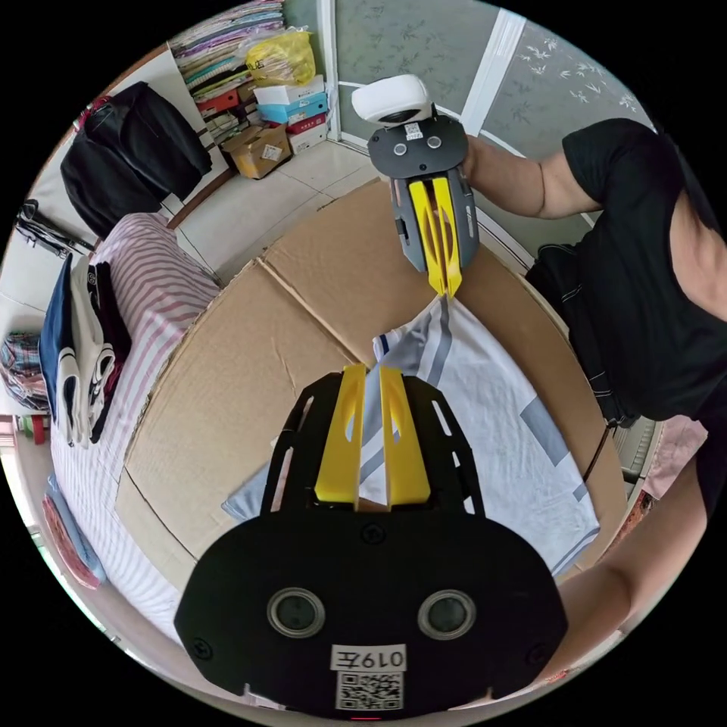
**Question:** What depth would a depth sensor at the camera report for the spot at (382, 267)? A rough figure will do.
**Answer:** approx. 290 mm

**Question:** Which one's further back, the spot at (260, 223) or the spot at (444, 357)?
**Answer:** the spot at (260, 223)

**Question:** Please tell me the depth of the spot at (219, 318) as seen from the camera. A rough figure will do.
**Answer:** approx. 276 mm

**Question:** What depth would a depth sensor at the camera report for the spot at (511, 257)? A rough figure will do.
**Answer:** approx. 1073 mm

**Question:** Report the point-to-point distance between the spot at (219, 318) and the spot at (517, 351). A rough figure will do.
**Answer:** approx. 466 mm

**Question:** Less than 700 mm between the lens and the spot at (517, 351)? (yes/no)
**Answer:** yes

